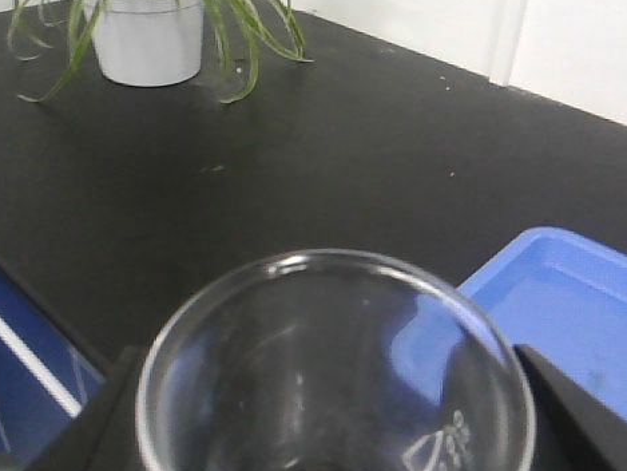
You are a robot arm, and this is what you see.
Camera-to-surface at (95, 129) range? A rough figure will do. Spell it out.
eight hundred forty-four millimetres
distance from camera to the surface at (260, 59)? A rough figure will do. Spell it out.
one thousand sixty-five millimetres
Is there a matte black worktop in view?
yes
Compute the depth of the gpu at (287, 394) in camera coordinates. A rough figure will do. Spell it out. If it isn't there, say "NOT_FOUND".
NOT_FOUND
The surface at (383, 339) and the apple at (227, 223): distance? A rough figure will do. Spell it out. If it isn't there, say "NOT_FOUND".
NOT_FOUND
